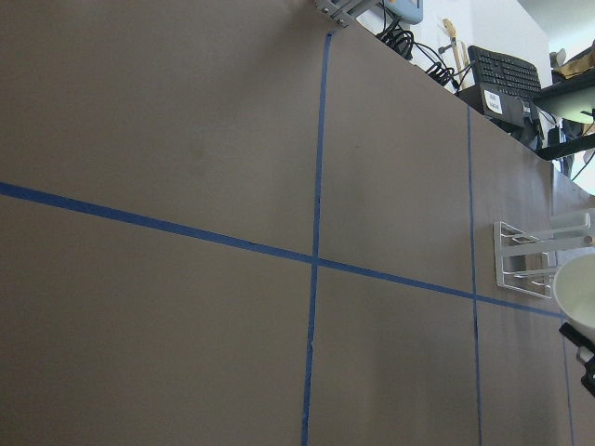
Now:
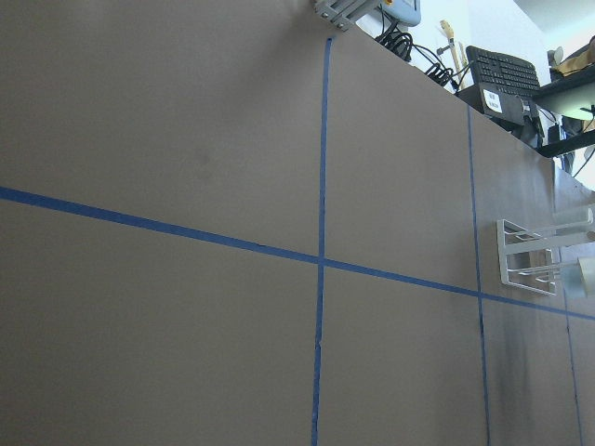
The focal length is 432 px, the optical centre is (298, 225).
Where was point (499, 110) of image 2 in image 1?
[499, 111]
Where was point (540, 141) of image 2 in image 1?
[540, 143]
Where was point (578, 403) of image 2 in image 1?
[570, 407]
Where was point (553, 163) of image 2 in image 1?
[552, 165]
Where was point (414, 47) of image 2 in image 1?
[415, 45]
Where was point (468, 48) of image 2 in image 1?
[470, 48]
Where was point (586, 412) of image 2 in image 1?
[577, 415]
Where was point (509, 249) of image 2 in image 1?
[506, 252]
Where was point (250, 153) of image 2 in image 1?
[245, 150]
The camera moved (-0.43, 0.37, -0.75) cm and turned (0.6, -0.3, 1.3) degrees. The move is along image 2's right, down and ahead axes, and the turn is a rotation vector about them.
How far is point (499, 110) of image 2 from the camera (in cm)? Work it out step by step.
In image 1: (499, 111)
Lens distortion: small
With the camera's turn undone = (499, 111) rotated by (-0.6, 0.3, -1.3) degrees = (499, 111)
Parallax in y = 111 − 110 = 1 px, too small to triangulate
Depth by eye ≈ 109.4 cm
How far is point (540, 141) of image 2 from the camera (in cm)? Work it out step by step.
In image 1: (540, 143)
Lens distortion: small
With the camera's turn undone = (540, 143) rotated by (-0.6, 0.3, -1.3) degrees = (541, 142)
Parallax in x = 541 − 540 = 1 px, too small to triangulate
Depth by eye ≈ 129.0 cm
